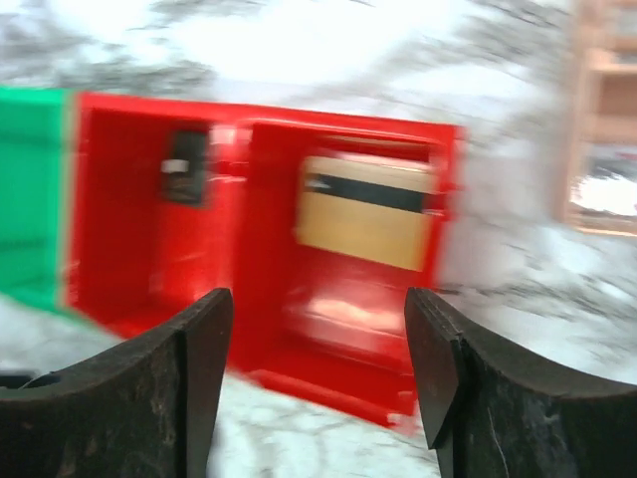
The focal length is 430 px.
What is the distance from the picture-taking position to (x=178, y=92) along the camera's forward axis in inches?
13.52

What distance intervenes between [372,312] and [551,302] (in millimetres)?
112

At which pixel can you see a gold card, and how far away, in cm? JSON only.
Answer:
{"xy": [367, 212], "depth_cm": 27.2}

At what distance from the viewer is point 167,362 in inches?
3.64

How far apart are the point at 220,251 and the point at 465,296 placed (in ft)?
0.50

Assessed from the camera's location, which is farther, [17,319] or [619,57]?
[17,319]

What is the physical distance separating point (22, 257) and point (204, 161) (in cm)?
19.0

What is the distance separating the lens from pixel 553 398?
0.05m

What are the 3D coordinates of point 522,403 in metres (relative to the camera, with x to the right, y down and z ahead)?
(0.029, 0.023, 0.059)

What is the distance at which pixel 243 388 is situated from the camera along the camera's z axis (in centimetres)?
34.1

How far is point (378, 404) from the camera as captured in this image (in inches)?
9.92

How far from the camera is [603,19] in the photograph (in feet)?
0.74

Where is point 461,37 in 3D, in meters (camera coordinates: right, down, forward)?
(0.087, -0.123, 0.258)

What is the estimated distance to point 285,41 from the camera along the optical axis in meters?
0.30

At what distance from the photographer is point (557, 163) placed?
0.24 meters

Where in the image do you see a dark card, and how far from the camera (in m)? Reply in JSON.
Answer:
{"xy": [182, 167], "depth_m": 0.342}

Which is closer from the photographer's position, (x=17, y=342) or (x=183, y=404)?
(x=183, y=404)

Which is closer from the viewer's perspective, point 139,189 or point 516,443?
point 516,443

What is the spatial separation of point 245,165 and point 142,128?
0.12 meters
